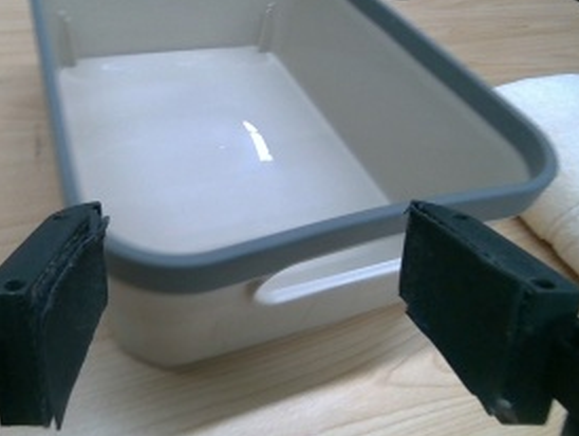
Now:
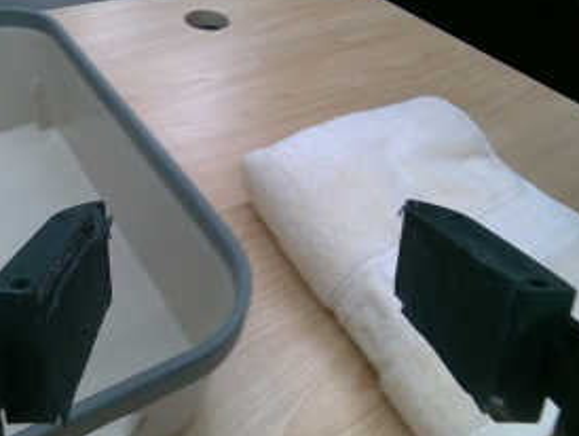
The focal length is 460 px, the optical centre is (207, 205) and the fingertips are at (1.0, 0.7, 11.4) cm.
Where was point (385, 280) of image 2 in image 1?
out of view
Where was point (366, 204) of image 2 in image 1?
out of view
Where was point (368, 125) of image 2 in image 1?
out of view
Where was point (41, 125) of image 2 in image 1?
[261, 48]
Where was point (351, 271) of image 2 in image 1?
out of view
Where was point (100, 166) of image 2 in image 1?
[320, 86]
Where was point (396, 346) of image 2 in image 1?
out of view
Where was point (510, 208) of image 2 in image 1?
out of view
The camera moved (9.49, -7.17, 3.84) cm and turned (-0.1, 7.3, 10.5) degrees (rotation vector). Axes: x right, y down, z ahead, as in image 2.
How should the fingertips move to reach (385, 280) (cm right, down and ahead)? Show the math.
In image 1: out of view, so can't triangulate
Estimated depth ≈ 22.4 cm
Right of the camera = (x − centre x) × depth ÷ focal length = (385 − 207) × 22.4 ÷ 460 = 8.7 cm
Down from the camera = (y − centre y) × depth ÷ focal length = (280 − 205) × 22.4 ÷ 460 = 3.7 cm
Offset = (right, down, depth) − fingertips = (8.7, 3.7, 22.4) − (1.0, 0.7, 11.4) = (7.7, 3.0, 11.0) cm
Between the fingers? no
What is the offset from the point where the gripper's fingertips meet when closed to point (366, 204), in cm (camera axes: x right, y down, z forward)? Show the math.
In image 1: out of view, so can't triangulate
Estimated depth ≈ 24.8 cm
Right of the camera = (x − centre x) × depth ÷ focal length = (366 − 207) × 24.8 ÷ 460 = 8.6 cm
Down from the camera = (y − centre y) × depth ÷ focal length = (204 − 205) × 24.8 ÷ 460 = -0.1 cm
Offset = (right, down, depth) − fingertips = (8.6, -0.1, 24.8) − (1.0, 0.7, 11.4) = (7.6, -0.8, 13.4) cm
Between the fingers? no
